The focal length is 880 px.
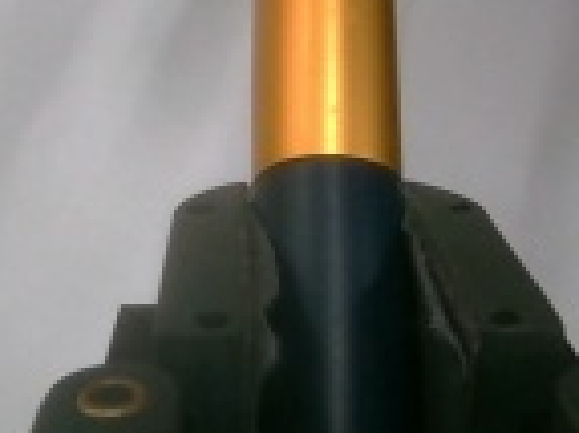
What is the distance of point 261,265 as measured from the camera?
8.7 cm

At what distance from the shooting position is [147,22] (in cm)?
20.5

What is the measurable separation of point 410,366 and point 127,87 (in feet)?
0.417

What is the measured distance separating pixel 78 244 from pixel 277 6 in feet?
0.318

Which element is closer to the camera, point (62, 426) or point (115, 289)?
point (62, 426)

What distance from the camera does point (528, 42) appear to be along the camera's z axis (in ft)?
0.776

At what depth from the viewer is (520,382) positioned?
0.237 feet

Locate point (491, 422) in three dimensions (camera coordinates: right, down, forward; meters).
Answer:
(0.016, 0.017, 0.073)

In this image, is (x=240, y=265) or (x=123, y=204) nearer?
(x=240, y=265)

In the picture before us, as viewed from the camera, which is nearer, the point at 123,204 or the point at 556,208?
the point at 123,204

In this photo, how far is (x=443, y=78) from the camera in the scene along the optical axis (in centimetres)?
22.2

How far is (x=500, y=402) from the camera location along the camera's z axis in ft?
0.238

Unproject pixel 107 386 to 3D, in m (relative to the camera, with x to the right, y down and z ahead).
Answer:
(-0.015, 0.014, 0.070)

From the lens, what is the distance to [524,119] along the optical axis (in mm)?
223

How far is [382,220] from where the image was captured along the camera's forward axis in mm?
88

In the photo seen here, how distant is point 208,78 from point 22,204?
0.175ft

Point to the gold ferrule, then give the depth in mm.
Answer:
(321, 10), 88 mm

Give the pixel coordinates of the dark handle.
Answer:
[334, 386]
